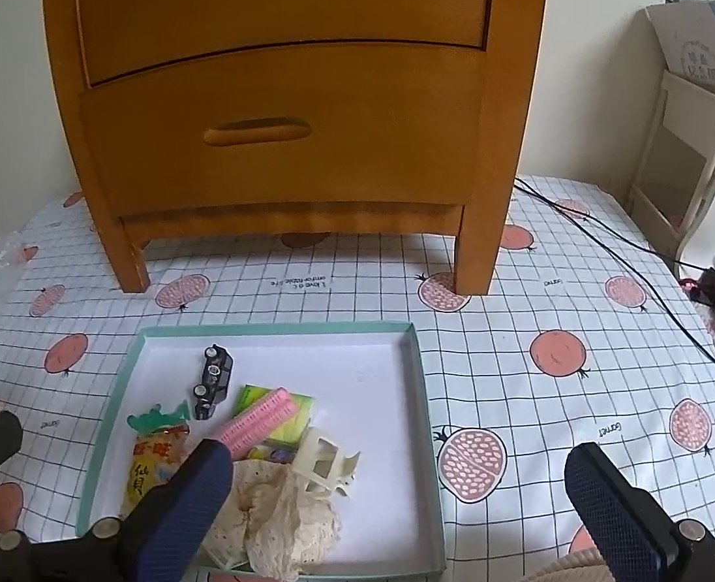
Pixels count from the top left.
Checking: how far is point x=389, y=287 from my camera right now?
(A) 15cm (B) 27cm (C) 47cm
(C)
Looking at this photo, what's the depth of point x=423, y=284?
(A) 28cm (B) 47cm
(B)
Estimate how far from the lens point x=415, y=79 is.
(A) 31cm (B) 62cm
(A)
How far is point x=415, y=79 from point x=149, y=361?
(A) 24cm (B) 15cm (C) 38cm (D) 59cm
(C)
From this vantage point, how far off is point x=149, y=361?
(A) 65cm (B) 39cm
(B)
